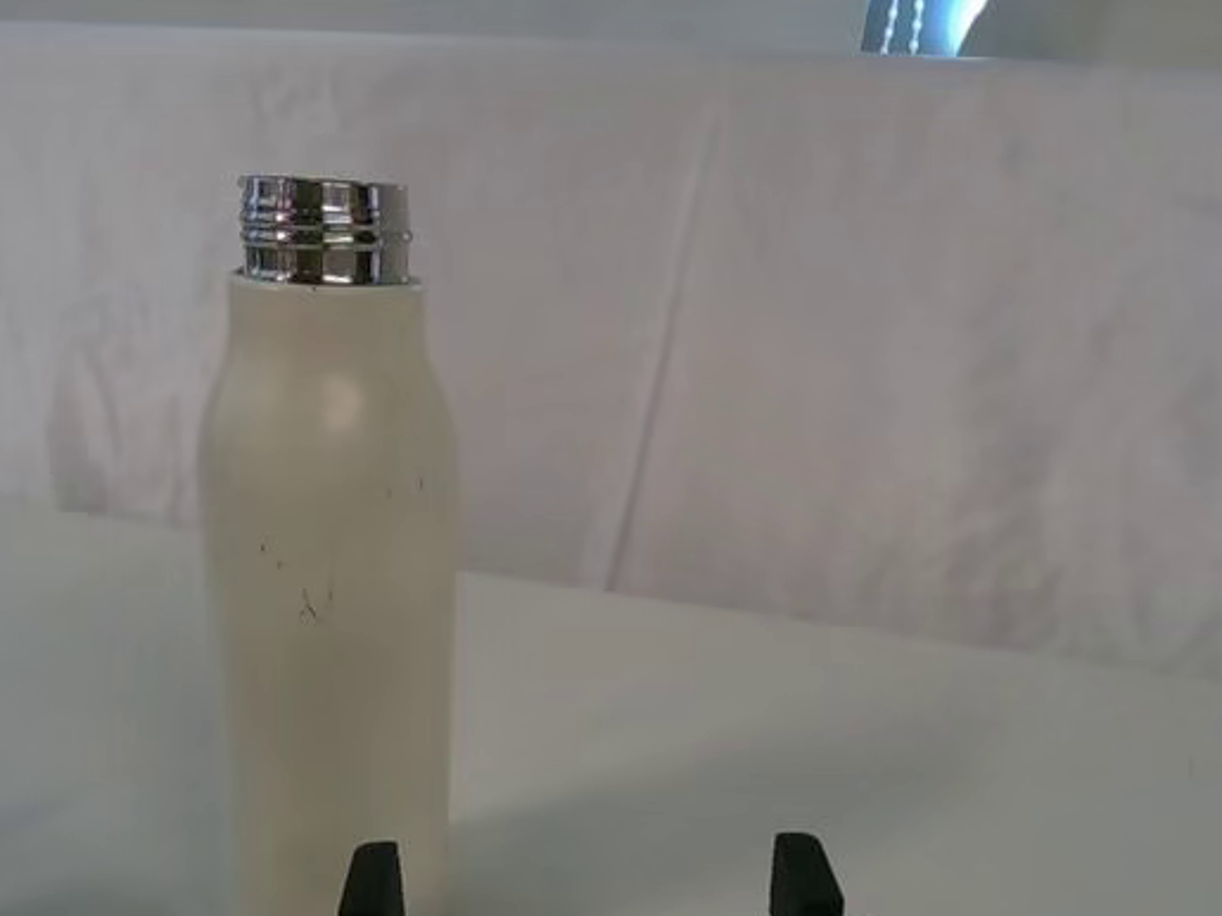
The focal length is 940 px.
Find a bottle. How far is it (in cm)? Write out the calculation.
Pixel: (331, 478)
Endpoints: (207, 576), (454, 576)
Size in the image = 454 - 207 = 247 px
Actual size ~ 6.4 cm
Depth = focal length * actual size / size in the image = 940 * 6.4 / 247 = 24.4 cm
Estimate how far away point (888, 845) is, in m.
0.36
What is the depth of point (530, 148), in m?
0.54
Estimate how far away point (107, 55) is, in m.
0.59
